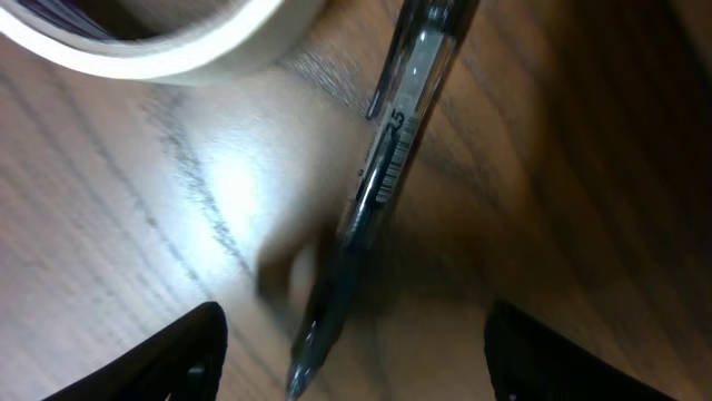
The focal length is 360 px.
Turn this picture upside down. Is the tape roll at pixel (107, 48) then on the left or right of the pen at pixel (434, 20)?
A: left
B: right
B
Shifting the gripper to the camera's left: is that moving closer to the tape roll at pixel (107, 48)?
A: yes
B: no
A
